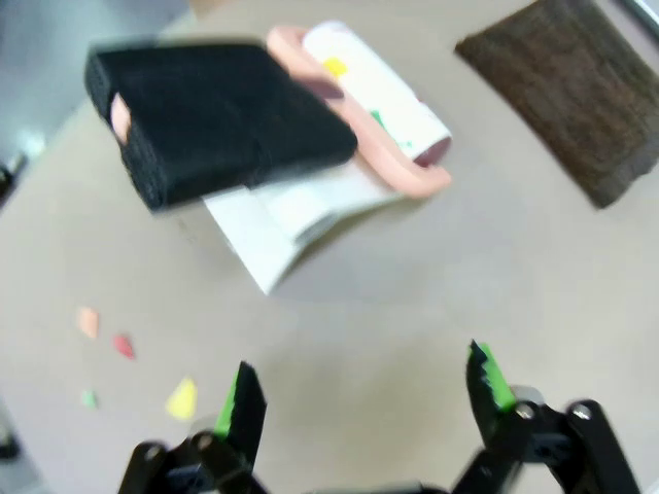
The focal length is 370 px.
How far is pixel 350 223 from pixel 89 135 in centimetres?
24.5

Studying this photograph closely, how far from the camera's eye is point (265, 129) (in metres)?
0.117

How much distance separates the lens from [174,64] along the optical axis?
11.2 centimetres

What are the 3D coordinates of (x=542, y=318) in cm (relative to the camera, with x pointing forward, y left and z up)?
(22.1, -13.6, -3.5)

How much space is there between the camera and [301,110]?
5.38 inches

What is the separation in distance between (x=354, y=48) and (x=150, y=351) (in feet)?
0.788

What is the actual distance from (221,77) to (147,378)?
218 mm

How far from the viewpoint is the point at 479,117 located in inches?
9.17

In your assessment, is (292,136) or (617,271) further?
(617,271)

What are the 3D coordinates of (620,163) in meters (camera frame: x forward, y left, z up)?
(0.209, -0.207, 0.075)

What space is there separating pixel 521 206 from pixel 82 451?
403 millimetres

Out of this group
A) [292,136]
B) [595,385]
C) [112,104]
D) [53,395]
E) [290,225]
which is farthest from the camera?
[53,395]

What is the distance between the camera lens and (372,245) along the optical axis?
23.4 cm

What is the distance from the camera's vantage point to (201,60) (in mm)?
121

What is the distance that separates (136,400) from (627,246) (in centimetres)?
38.6

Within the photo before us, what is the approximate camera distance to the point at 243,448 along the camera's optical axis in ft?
0.345

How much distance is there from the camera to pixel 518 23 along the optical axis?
0.743 ft

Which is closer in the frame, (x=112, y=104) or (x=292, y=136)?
(x=112, y=104)

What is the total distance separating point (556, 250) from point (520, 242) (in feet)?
0.093

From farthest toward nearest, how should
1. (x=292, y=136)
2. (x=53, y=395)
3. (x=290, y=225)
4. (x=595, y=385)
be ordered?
(x=53, y=395) > (x=595, y=385) > (x=290, y=225) > (x=292, y=136)

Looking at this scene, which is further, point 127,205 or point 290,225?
point 127,205

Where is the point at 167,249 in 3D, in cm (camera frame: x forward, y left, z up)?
(24.8, 12.1, 1.2)

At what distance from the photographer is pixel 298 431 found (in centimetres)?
23.1
